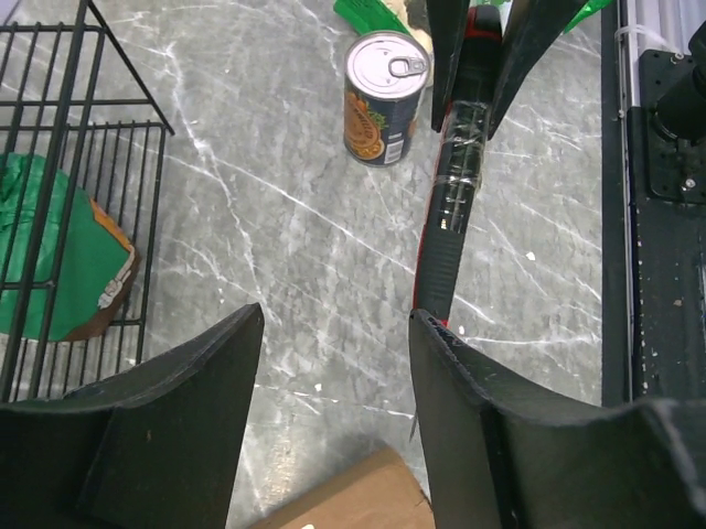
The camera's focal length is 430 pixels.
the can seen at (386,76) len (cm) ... 12
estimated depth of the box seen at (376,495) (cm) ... 29
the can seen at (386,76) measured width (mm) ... 67
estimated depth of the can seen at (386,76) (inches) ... 14
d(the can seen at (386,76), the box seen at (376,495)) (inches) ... 13
